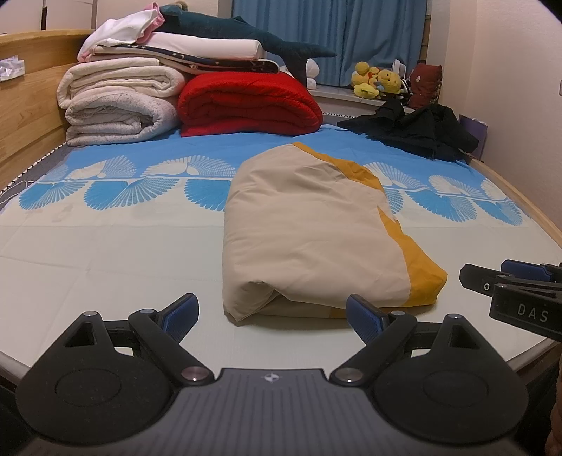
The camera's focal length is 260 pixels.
Checking: how far is the bed @ column 105, row 253 from the folded red quilt @ column 249, row 102 in inches? Round it. Digits only.
30
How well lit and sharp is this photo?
It is evenly and brightly lit, and most of the scene looks sharp.
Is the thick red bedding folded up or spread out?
Folded up
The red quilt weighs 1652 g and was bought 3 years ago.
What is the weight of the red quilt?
1652 g
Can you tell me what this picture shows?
A black gripper is held over a bed with a beige and orange cloth bundle in the middle, and folded bedding, soft toys and a dark garment at the far end.
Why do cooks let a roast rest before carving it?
Resting helps the meat hold on to its juices when it is cut.
What's the spatial distance between the crumpled black garment @ column 417, row 129 and the dark blue plush shark @ column 245, row 35 in inches? Round it. Digits only.
35
Compute the depth difference, the crumpled black garment @ column 417, row 129 minus point column 387, row 306. (Unit: inches) Round it. Digits only.
28
